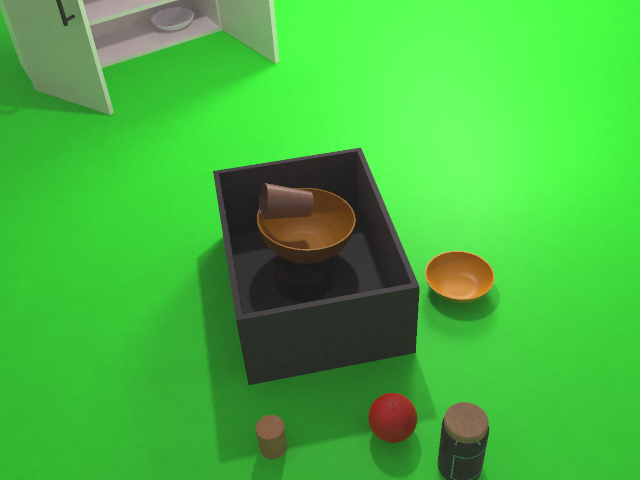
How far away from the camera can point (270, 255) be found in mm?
1511

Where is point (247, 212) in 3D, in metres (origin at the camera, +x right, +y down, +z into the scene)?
(-0.150, -0.057, 1.528)

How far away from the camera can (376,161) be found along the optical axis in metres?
1.733

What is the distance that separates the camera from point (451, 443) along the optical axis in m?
1.054

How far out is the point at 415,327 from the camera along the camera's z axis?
4.146 feet

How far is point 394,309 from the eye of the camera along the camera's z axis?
122.1 centimetres

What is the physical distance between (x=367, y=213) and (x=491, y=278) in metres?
0.276

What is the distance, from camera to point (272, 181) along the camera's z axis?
1487 mm

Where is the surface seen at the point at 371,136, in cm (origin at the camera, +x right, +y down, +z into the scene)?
(12.6, -25.4, 180.9)

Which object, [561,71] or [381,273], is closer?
[381,273]

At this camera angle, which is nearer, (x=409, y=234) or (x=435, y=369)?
(x=435, y=369)

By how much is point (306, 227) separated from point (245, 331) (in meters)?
0.357

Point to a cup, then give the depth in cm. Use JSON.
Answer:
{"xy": [284, 202], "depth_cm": 136.5}

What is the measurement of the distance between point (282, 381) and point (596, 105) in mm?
1121

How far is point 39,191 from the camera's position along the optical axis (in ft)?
5.619

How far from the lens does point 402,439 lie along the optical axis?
1151 mm

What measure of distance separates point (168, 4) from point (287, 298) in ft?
4.260

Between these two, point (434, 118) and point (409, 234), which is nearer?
point (409, 234)
